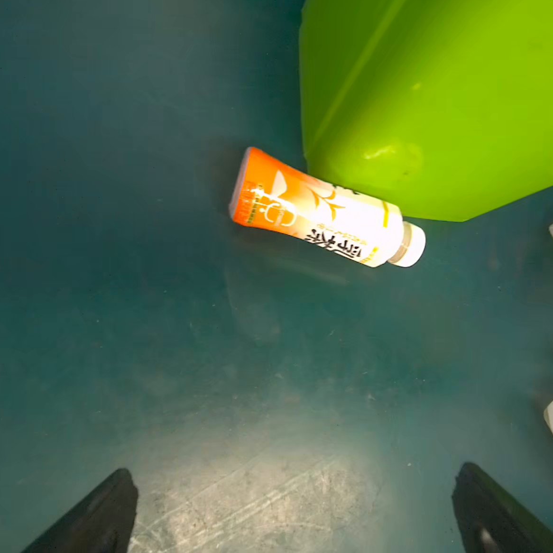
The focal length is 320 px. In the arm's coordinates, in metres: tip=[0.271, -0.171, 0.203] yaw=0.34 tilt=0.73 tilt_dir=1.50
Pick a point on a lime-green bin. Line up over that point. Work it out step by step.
Lime-green bin: at (475, 93)
Where the gripper would land: (214, 400)
Gap right in the picture ≈ 0.124 m
Gap up in the picture ≈ 0.176 m
Picture right, in the arm's axes = (cos(yaw), sin(yaw)) = (cos(0.34), sin(0.34)) = (0.943, 0.333)
Picture up, in the arm's axes = (-sin(yaw), cos(yaw)) = (-0.333, 0.943)
Move = gap right × picture right + gap up × picture up = 0.124 × (0.943, 0.333) + 0.176 × (-0.333, 0.943) = (0.058, 0.207) m
Target = tip + move = (0.271, -0.171) + (0.058, 0.207) = (0.329, 0.036) m
Distance to move = √(0.058² + 0.207²) = 0.215 m
Lined up before moving (within 0.02 m)? 0.215 ≥ 0.02, so no
